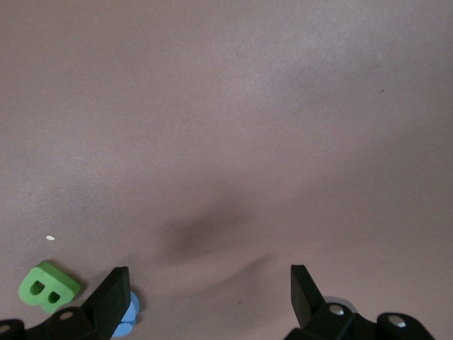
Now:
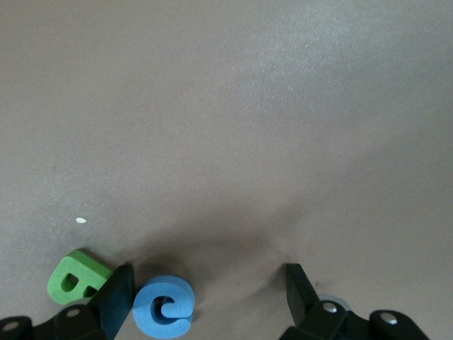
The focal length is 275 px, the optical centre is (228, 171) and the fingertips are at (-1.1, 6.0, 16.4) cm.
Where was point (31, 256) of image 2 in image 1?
[6, 264]
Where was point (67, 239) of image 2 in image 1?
[37, 252]
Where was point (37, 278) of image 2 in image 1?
[10, 281]
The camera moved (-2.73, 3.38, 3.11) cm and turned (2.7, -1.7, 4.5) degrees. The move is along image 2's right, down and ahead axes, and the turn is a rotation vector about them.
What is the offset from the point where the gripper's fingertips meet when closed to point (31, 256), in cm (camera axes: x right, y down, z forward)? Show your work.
Same point in image 1: (6, 264)
Lens distortion: small
Without the rotation = (6, 264) rotated by (-2.7, 1.7, -4.5) degrees = (24, 293)
Shift in y = 293 - 256 = 37 px
Pixels from centre = 293 - 171 = 122 px
Depth = (focal length * move down - pixels from centre * move ahead) / shift = (275 * 3.38 - 122 * 3.11) / 37 = (929.5 - 379.42) / 37 = 550.08 / 37 = 14.9 cm
Right of the camera ≈ -10.8 cm
Down from the camera ≈ 4.7 cm
Offset = (right, down, depth) - fingertips = (-10.8, 4.7, 14.9) - (-1.1, 6.0, 16.4) = (-9.7, -1.3, -1.5) cm
Would closing now pinch that exact spot? no
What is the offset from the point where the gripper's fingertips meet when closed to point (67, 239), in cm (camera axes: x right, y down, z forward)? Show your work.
Same point in image 1: (37, 252)
Lens distortion: small
Without the rotation = (37, 252) rotated by (-2.7, 1.7, -4.5) degrees = (53, 279)
Shift in y = 279 - 239 = 40 px
Pixels from centre = 279 - 171 = 108 px
Depth = (focal length * move down - pixels from centre * move ahead) / shift = (275 * 3.38 - 108 * 3.11) / 40 = (929.5 - 335.88) / 40 = 593.62 / 40 = 14.8 cm
Right of the camera = (x - centre x) * depth / focal length = (67 - 228) * 14.8 / 275 = -8.7 cm
Down from the camera = (y - centre y) * depth / focal length = (239 - 171) * 14.8 / 275 = 3.7 cm
Offset = (right, down, depth) - fingertips = (-8.7, 3.7, 14.8) - (-1.1, 6.0, 16.4) = (-7.6, -2.3, -1.6) cm
Would closing now pinch that exact spot? no
